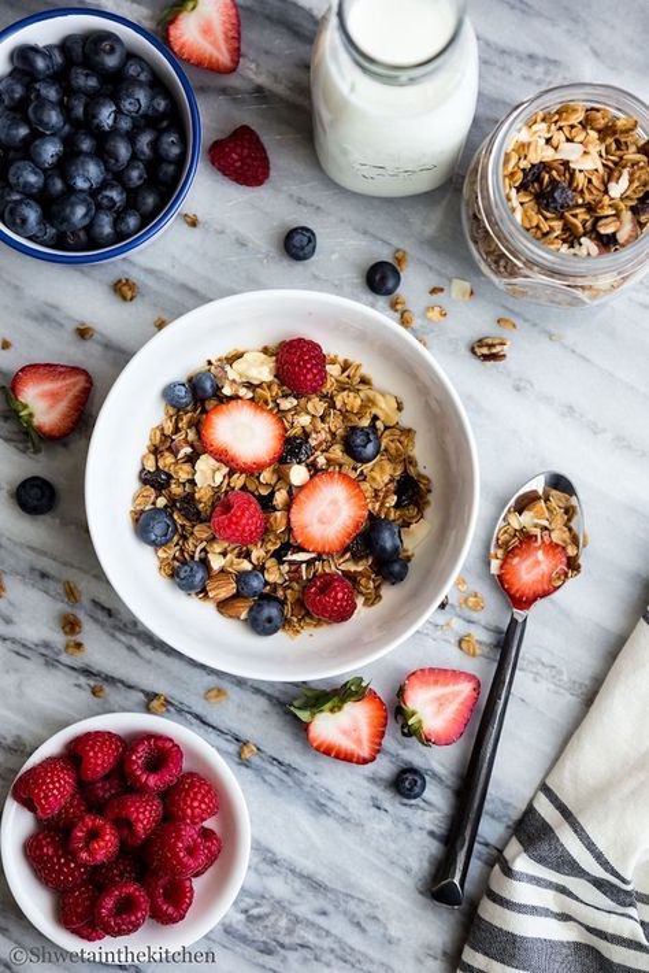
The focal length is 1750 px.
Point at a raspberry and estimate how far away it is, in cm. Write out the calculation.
Location: (54, 862)
Edge pixels: (30, 835), (77, 887)
Apparent span = sqrt((77 - 30)**2 + (887 - 835)**2) = 70 px
True span ~ 2.8 cm
Distance = focal length * true span / apparent span = 1750 * 2.8 / 70 = 70.0 cm
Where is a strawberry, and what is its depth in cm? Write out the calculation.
Location: (344, 721)
Edge pixels: (295, 699), (382, 737)
Apparent span = sqrt((382 - 295)**2 + (737 - 699)**2) = 95 px
True span ~ 3.9 cm
Distance = focal length * true span / apparent span = 1750 * 3.9 / 95 = 71.8 cm
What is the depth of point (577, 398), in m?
0.74
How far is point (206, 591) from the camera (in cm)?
71.5
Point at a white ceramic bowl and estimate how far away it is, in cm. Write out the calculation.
Location: (388, 373)
Edge pixels: (133, 611), (429, 354)
Apparent span = sqrt((429 - 133)**2 + (611 - 354)**2) = 392 px
True span ~ 15.9 cm
Distance = focal length * true span / apparent span = 1750 * 15.9 / 392 = 71.0 cm
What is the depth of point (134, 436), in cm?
71.8
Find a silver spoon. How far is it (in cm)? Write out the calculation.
Location: (493, 713)
Edge pixels: (444, 902), (551, 470)
Apparent span = sqrt((551 - 444)**2 + (902 - 470)**2) = 445 px
True span ~ 18.3 cm
Distance = focal length * true span / apparent span = 1750 * 18.3 / 445 = 72.0 cm
